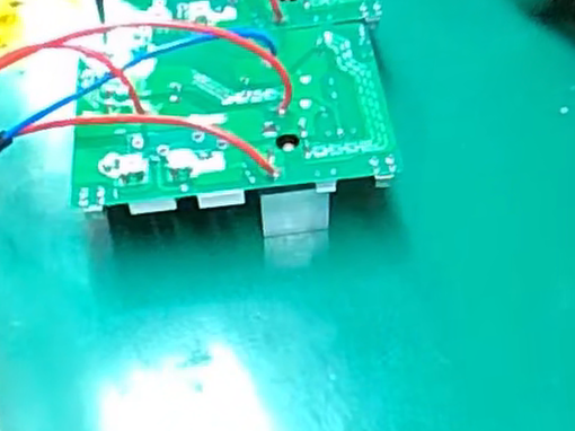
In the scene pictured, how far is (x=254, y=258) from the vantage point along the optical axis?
1.391 ft

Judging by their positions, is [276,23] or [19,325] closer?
[19,325]

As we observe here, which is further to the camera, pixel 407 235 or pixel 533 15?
pixel 533 15

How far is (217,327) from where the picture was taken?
0.400 m

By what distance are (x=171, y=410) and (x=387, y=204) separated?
166 mm

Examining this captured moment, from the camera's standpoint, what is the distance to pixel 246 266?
1.384 feet

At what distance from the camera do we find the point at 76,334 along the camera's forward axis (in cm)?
39.8

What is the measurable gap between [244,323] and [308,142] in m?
0.095

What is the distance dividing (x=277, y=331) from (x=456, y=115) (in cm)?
19.3

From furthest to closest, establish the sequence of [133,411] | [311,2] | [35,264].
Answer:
[311,2], [35,264], [133,411]

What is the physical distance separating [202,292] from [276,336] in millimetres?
47

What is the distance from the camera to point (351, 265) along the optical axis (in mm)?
424

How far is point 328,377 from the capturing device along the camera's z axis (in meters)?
0.380

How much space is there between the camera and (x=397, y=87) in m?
0.524

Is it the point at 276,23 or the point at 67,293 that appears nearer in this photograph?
the point at 67,293

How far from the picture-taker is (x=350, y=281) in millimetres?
418

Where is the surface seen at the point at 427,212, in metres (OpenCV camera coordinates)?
(0.080, -0.001, 0.460)

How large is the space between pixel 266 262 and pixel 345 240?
44 millimetres

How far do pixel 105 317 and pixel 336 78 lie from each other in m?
0.172

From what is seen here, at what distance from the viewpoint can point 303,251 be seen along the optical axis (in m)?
0.425

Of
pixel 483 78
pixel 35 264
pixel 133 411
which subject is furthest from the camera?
pixel 483 78

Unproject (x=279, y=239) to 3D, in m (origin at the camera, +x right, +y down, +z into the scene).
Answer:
(-0.005, 0.013, 0.427)

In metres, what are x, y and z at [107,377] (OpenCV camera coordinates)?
(-0.087, 0.078, 0.386)
